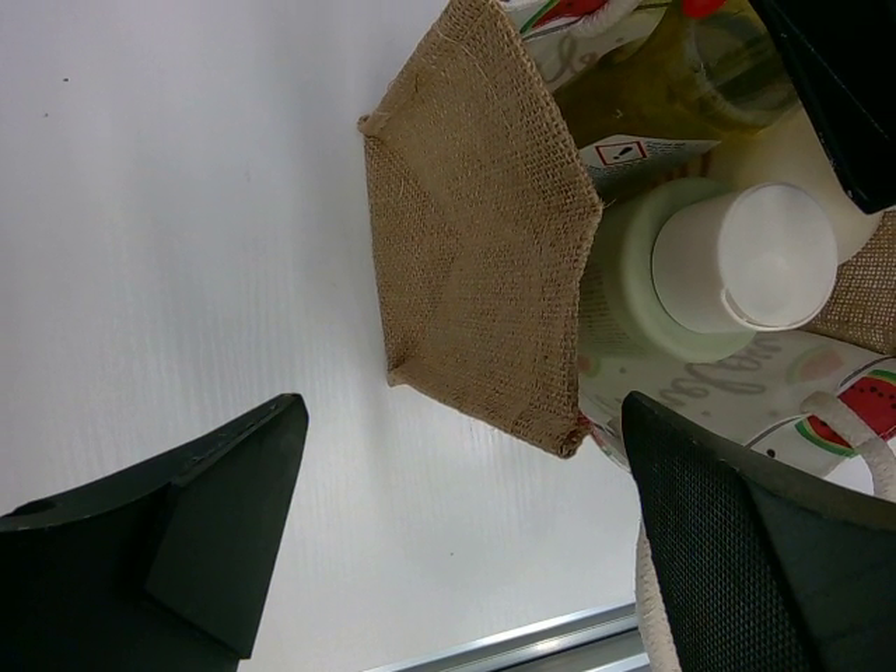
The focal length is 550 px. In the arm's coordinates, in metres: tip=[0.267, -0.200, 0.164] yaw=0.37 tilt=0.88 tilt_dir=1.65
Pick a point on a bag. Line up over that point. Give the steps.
Bag: pixel (476, 238)
Going straight down, the gripper lands at: (371, 362)
Error right in the image ≈ 0.024 m
Error up in the image ≈ 0.053 m
Image right, in the arm's axes = (cos(yaw), sin(yaw)) = (cos(0.37), sin(0.37)) = (0.932, 0.362)
Image up, in the arm's axes = (-sin(yaw), cos(yaw)) = (-0.362, 0.932)
Move = error right × image right + error up × image up = 0.024 × (0.932, 0.362) + 0.053 × (-0.362, 0.932) = (0.003, 0.058) m
New position = tip + move = (0.267, -0.200) + (0.003, 0.058) = (0.270, -0.142) m
Distance to move = √(0.003² + 0.058²) = 0.058 m
Lined up to begin with (within 0.02 m)? 0.058 ≥ 0.02, so no
